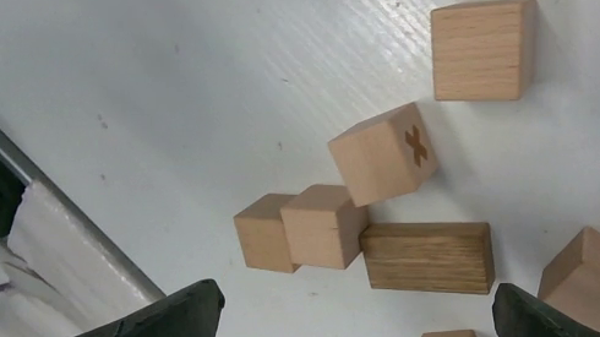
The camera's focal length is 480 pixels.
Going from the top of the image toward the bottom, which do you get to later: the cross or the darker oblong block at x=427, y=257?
the darker oblong block
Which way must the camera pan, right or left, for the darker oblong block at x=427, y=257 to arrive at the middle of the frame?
right
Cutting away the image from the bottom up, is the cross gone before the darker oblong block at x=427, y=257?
no
